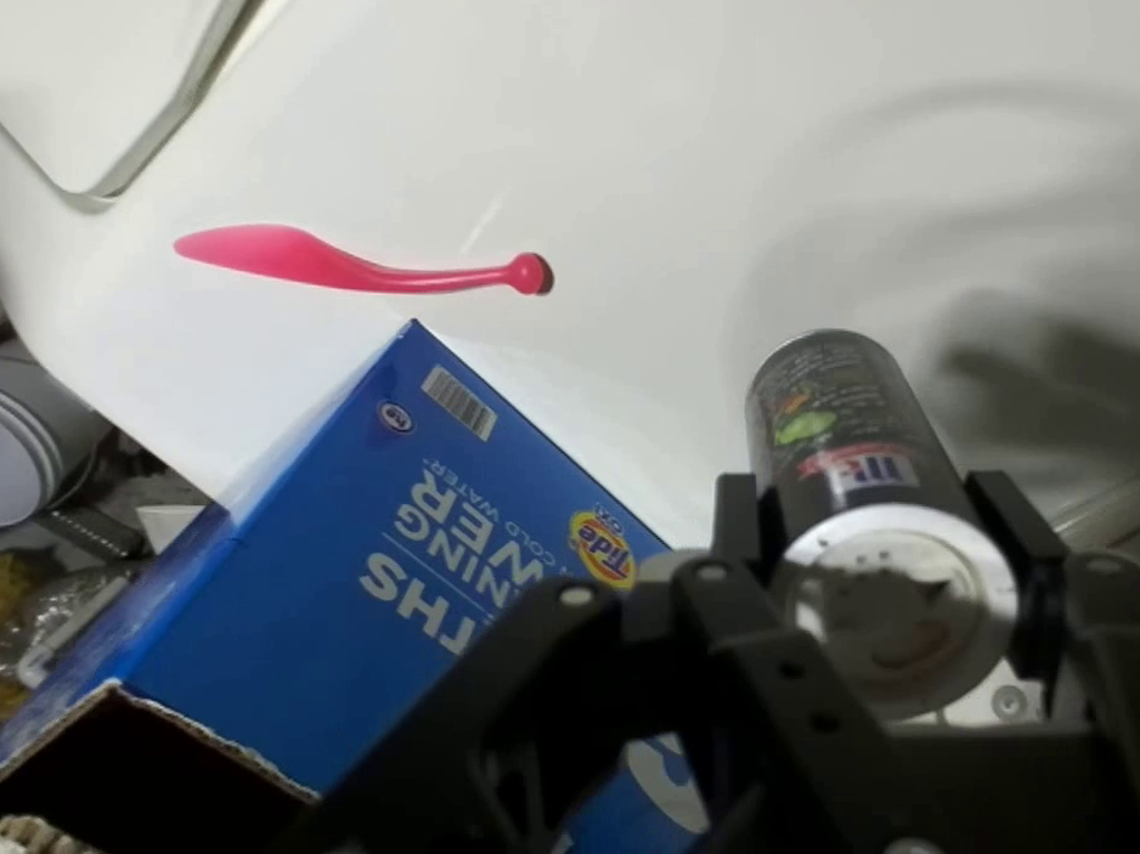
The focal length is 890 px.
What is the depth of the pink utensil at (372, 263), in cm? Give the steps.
Actual size ≈ 19.4 cm
Edge pixels: (176, 242), (552, 284)
Apparent size = √((552 − 176)² + (284 − 242)²) = 378 px
Distance from the camera = focal length × actual size / apparent size = 890 × 19.4 / 378 = 45.7 cm
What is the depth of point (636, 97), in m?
0.386
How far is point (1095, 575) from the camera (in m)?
0.126
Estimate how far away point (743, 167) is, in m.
0.398
